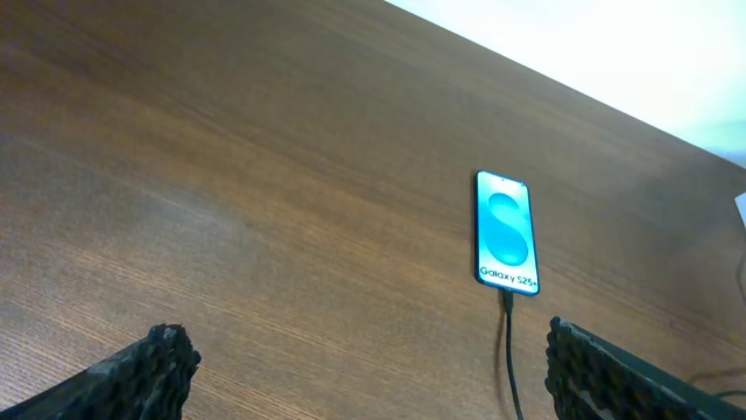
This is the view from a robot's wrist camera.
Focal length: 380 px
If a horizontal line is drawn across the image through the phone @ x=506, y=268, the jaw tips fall below it.
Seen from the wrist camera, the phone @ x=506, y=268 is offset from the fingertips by 6 inches to the right.
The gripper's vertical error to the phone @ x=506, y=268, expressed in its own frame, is 7 inches down.
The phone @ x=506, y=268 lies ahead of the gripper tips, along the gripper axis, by 11 inches.
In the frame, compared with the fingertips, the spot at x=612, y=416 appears lower.
